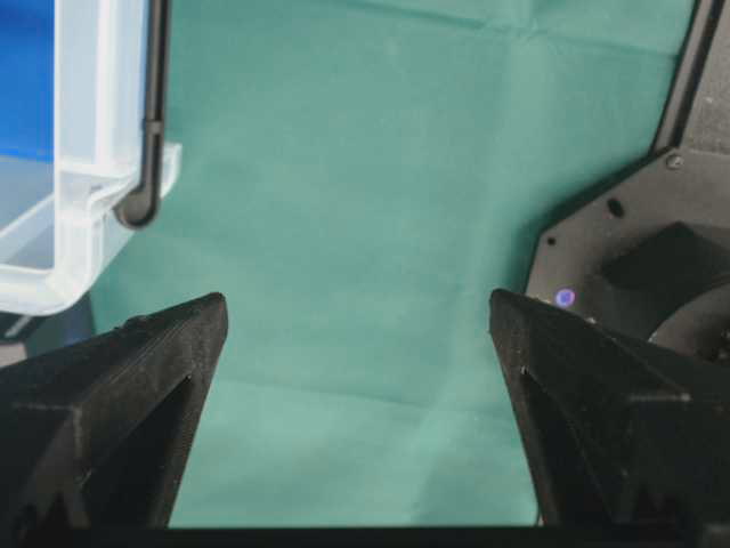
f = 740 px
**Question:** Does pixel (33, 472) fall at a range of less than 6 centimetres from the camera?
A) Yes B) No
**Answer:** B

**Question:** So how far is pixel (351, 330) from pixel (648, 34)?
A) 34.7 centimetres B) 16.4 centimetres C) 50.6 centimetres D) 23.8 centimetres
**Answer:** D

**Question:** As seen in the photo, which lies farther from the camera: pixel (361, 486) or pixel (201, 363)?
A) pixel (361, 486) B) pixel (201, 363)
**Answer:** A

